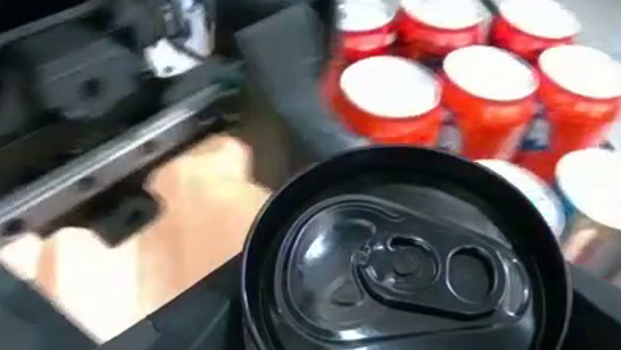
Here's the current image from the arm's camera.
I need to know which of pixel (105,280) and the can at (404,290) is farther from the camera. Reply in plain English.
Pixel (105,280) lies farther out.
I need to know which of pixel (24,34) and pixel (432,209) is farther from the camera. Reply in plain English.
Pixel (24,34) lies farther out.
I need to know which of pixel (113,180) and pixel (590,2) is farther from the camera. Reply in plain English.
Pixel (590,2) lies farther out.
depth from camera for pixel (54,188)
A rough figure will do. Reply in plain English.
Roughly 14 cm from the viewpoint.
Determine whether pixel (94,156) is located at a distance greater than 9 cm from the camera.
yes
